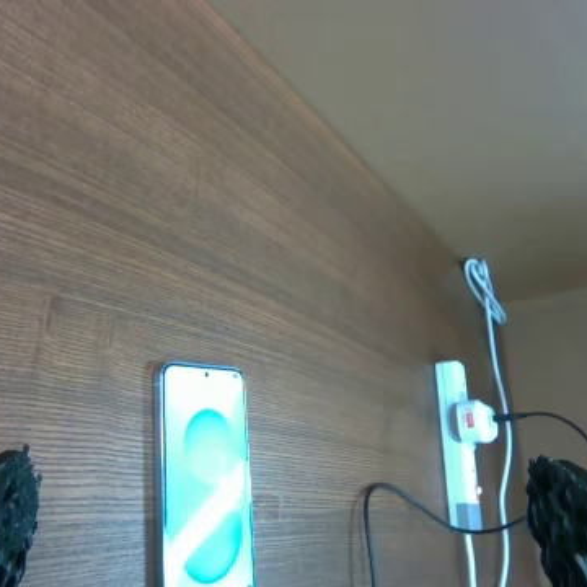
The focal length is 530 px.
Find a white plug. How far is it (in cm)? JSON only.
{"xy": [475, 414], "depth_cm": 62.9}
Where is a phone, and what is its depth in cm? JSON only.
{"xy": [203, 486], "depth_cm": 29.8}
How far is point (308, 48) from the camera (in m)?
0.476
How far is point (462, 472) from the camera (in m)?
0.634
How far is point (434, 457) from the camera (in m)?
0.616
